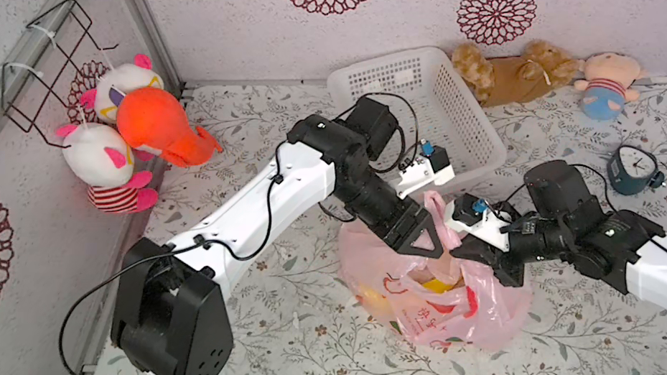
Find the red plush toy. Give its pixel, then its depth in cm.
(159, 121), 89.4 cm
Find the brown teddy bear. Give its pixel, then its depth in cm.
(533, 75), 109.1 cm
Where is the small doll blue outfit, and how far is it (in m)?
(607, 84), 1.142 m
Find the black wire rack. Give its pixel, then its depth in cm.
(36, 80), 76.4 cm
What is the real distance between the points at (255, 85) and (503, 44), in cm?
58.1
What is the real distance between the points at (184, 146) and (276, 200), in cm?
49.6
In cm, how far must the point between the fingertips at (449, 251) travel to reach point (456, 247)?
2.5
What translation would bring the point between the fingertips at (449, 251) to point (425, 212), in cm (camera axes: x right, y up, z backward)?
-3.8, 6.8, 7.5
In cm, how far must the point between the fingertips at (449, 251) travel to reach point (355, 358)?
24.6
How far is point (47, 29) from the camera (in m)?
0.794
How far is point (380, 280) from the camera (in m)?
0.786
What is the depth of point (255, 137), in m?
1.136
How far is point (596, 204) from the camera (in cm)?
63.7
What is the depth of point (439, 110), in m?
1.168
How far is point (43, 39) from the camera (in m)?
0.783
